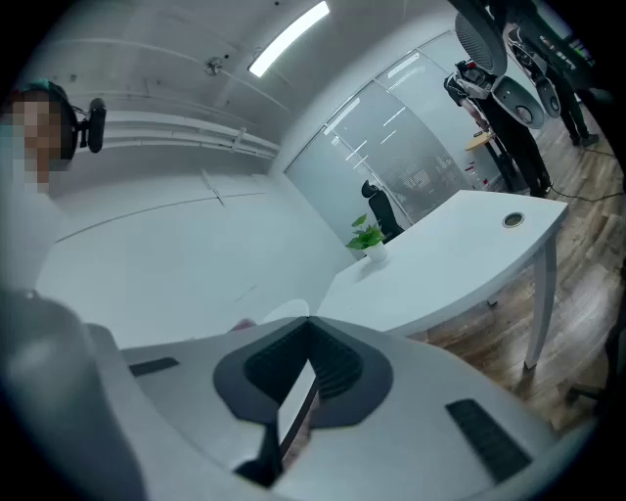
What depth does the camera see the spot at (343, 186) at (feet)?
7.4 feet
What is the distance between the camera and the spot at (324, 224) (feet)?
8.5 feet
Of the spot at (273, 266) and the spot at (394, 278), which lies nearer to the camera?
The spot at (394, 278)
Compare the depth of the spot at (263, 174) and the spot at (395, 196); which is closer to the camera?
The spot at (395, 196)
Give an estimate of the distance between the spot at (324, 224) and the spot at (260, 294). Answer in feet.
5.6 feet
Compute the depth of the spot at (260, 294) in camera coordinates. Answer in feet.
4.2 feet
